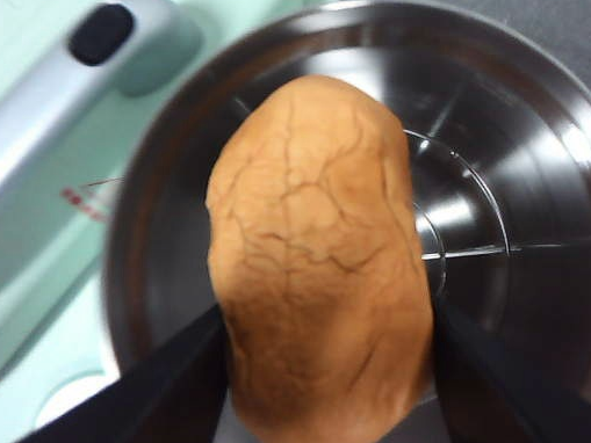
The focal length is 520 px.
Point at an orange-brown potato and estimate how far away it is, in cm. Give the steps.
Location: (321, 262)
Edges: (214, 288), (420, 257)
Apparent span = √((420 - 214)² + (288 - 257)²) = 208 px
True span ≈ 4.6 cm
Depth = focal length · true span / apparent span = 520 · 4.6 / 208 = 11.5 cm
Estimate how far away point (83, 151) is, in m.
0.195
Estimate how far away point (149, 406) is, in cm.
7.8
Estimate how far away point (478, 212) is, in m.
0.206
